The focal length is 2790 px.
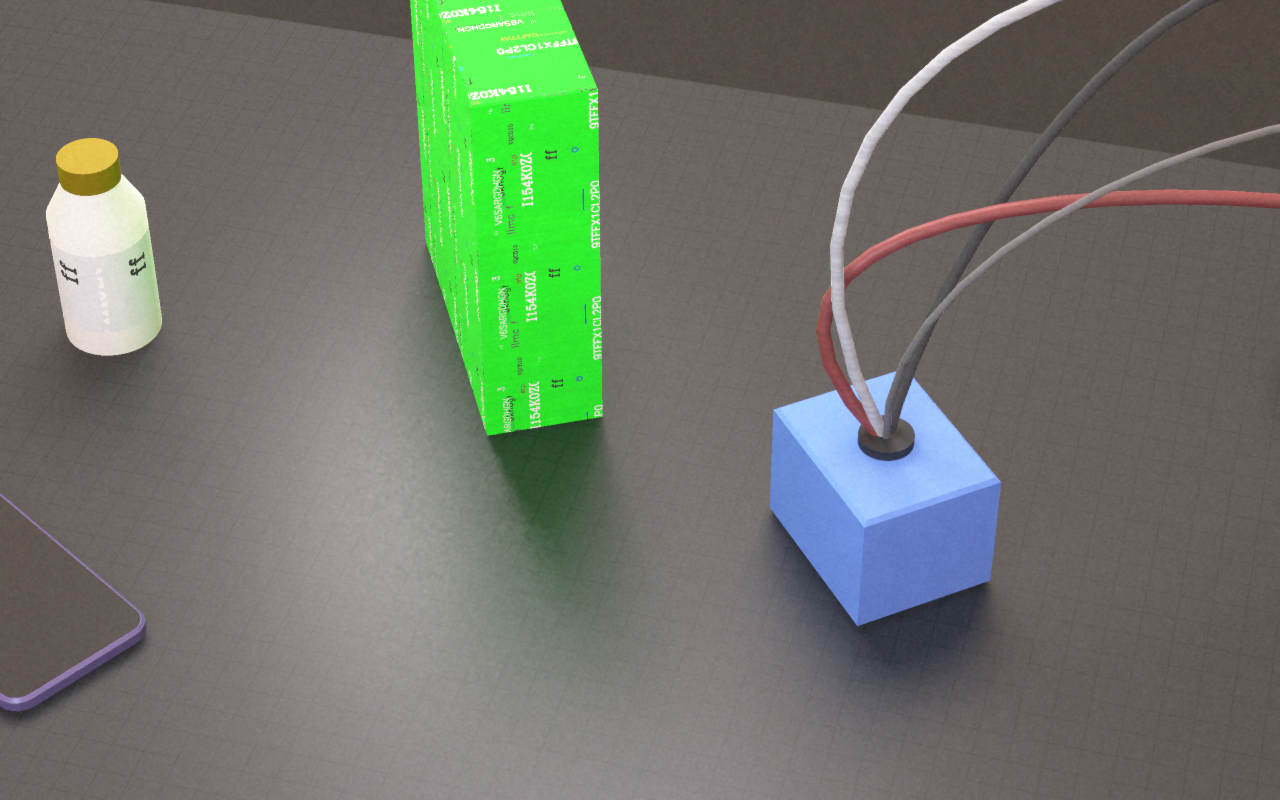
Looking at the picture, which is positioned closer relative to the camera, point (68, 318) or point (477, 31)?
point (477, 31)

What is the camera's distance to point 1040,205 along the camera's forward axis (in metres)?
1.20

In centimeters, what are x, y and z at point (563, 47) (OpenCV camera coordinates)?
(-3.5, -16.0, 126.3)

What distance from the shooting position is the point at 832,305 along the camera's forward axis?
3.983 feet

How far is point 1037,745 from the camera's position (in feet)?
3.94

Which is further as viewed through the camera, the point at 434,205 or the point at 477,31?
the point at 434,205

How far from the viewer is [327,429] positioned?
4.458ft

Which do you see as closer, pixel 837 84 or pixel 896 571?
pixel 896 571

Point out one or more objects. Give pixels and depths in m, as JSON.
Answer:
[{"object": "bottle", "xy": [102, 252], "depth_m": 1.360}]

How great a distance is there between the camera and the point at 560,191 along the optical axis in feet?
4.17

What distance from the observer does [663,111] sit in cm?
156.3

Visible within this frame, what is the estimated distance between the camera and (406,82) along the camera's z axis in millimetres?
1585

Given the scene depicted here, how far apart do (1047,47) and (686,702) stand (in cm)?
177.2

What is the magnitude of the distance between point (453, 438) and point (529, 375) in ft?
0.17

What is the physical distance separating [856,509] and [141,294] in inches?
15.55

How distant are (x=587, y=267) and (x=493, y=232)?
5.2 centimetres

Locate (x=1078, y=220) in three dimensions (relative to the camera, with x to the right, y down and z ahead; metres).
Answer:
(0.234, -0.096, 1.486)

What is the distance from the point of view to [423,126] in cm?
140.3
